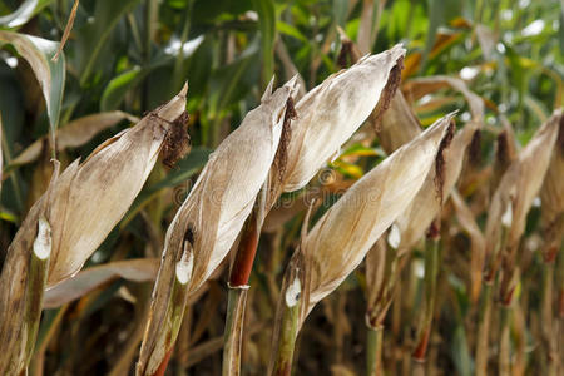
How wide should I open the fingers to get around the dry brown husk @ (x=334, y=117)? 5 cm.
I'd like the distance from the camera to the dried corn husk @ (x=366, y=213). 94 cm.
